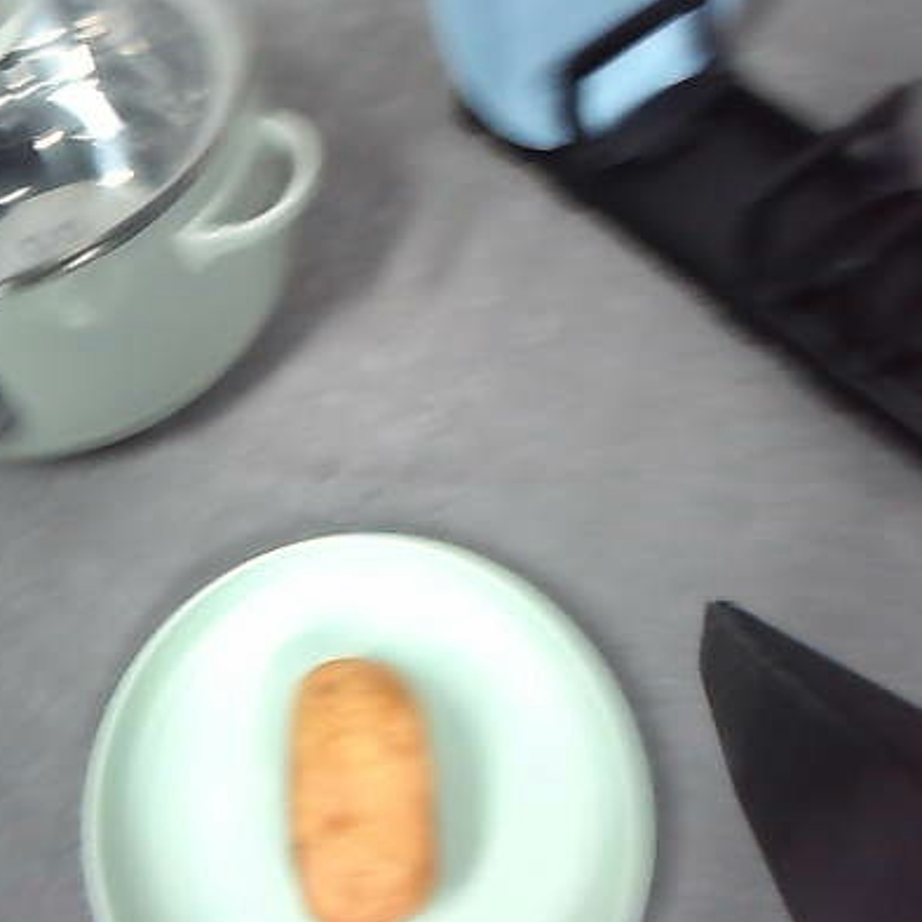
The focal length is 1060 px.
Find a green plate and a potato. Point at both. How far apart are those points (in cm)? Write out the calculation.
Green plate: at (545, 782), depth ≈ 39.5 cm
Potato: at (362, 754), depth ≈ 36.3 cm
Gap across the image ≈ 7.2 cm
Depth gap = 39.5 - 36.3 = 3.2 cm
Straight-line distance = sqrt(gap across the image^2 + depth gap^2) = sqrt(7.2^2 + 3.2^2) = 7.9 cm
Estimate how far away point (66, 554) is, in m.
0.477
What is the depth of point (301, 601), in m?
0.439
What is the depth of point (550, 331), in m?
0.512
